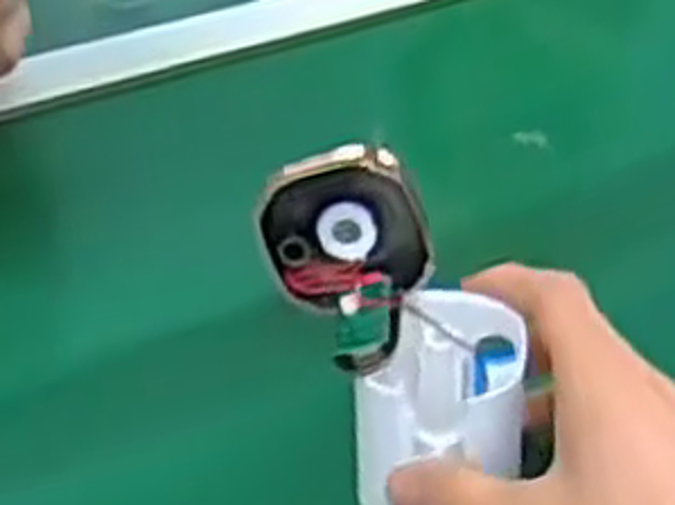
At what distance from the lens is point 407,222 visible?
0.50 metres

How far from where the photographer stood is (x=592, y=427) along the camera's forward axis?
1.457ft

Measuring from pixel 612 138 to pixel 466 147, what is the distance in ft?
0.32

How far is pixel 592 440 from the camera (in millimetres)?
443

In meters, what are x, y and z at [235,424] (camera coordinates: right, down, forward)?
(-0.036, 0.062, 0.552)

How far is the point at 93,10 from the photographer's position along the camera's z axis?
0.82 meters

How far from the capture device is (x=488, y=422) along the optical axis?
49.0 centimetres

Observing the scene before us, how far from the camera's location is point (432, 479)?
472 millimetres

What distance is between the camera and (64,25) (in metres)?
0.81

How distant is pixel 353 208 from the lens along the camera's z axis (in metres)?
0.50

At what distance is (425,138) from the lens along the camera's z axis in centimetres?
99.2

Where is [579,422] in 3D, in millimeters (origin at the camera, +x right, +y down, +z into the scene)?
(72, 51, 451)

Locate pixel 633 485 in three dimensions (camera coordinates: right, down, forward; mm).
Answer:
(84, 66, 422)
